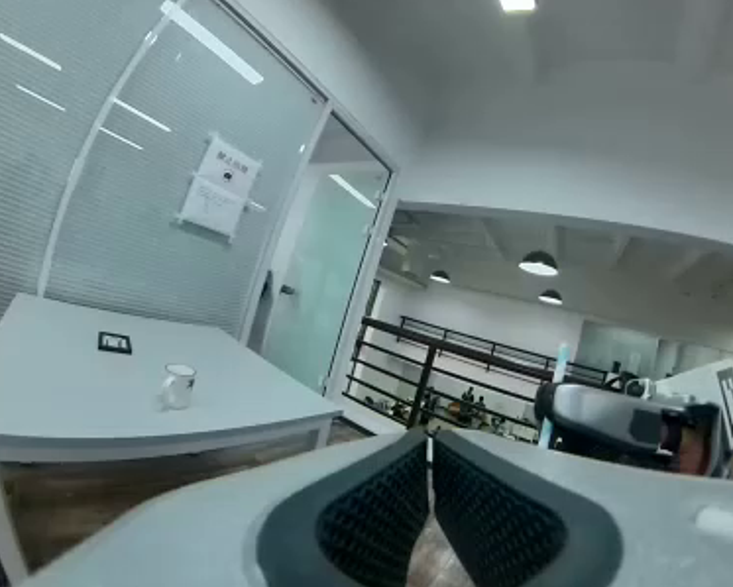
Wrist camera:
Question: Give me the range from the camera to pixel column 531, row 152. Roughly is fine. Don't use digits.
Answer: Seven feet.

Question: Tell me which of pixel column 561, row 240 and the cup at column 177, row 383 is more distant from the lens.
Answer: Pixel column 561, row 240.

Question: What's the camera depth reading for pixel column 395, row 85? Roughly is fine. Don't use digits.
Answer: Seven feet.

